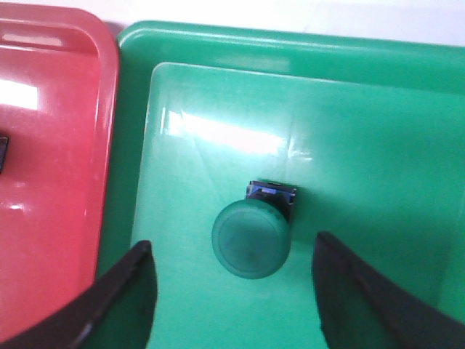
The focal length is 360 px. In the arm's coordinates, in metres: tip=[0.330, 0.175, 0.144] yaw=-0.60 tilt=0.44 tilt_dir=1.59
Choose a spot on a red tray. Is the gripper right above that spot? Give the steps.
Red tray: pixel (59, 52)
Spot straight below the gripper: (267, 233)
Error right in the image ~ -0.167 m
Error up in the image ~ 0.120 m
Image right, in the arm's axes = (cos(yaw), sin(yaw)) = (cos(-0.60), sin(-0.60)) = (0.825, -0.565)
Image up, in the arm's axes = (-sin(yaw), cos(yaw)) = (0.565, 0.825)
Move = error right * image right + error up * image up = -0.167 * (0.825, -0.565) + 0.120 * (0.565, 0.825) = (-0.070, 0.193) m
New position = tip + move = (0.330, 0.175) + (-0.070, 0.193) = (0.260, 0.368) m
Length of the move = sqrt((-0.070)**2 + 0.193**2) = 0.205 m
Lined up (within 0.02 m)? 0.205 >= 0.02, so no
